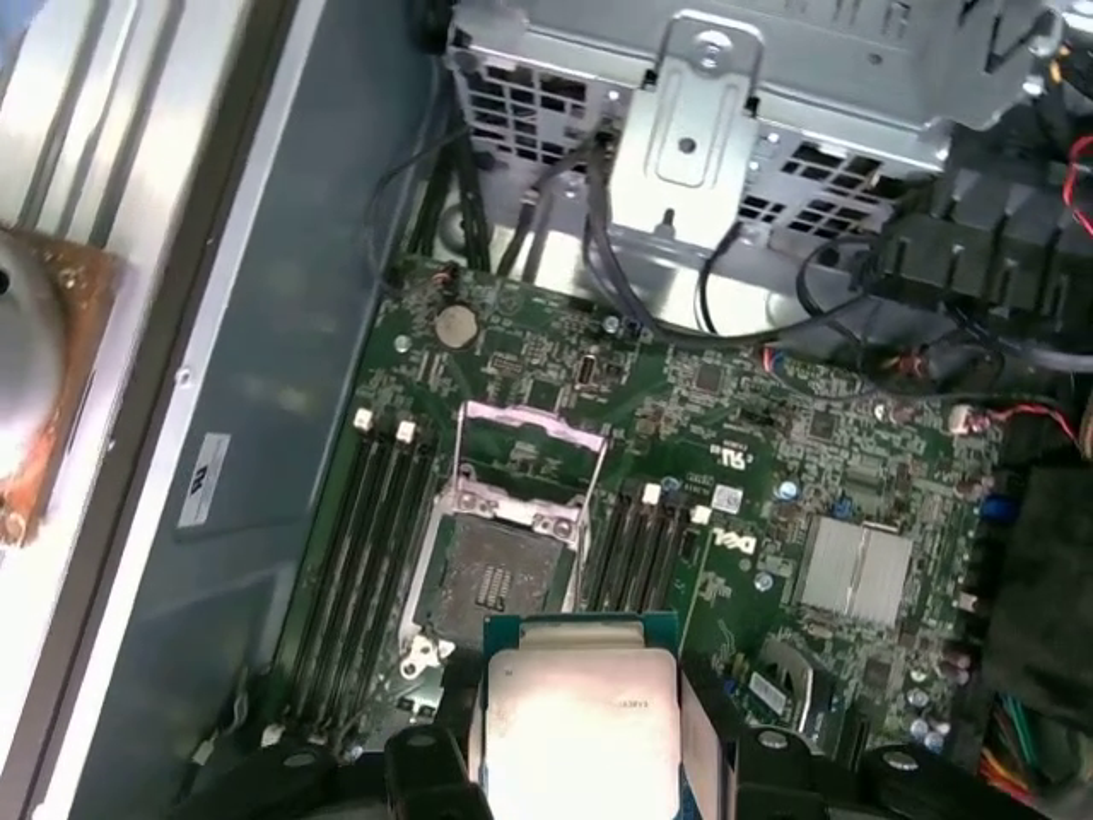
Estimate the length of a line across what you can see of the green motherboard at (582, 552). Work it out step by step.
Actual size ≈ 29.9 cm
Endpoints: (325, 485), (943, 648)
Size in the image = √((943 - 325)² + (648 - 485)²) = 639 px
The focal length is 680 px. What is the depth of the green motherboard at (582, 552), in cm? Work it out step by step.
Depth = focal length · actual size / size in the image = 680 · 29.9 / 639 = 31.8 cm
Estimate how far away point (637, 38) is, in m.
0.253
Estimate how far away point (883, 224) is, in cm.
27.5
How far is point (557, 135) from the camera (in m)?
0.307
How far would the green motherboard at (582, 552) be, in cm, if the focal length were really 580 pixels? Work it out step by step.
Depth = focal length · actual size / size in the image = 580 · 29.9 / 639 = 27.1 cm
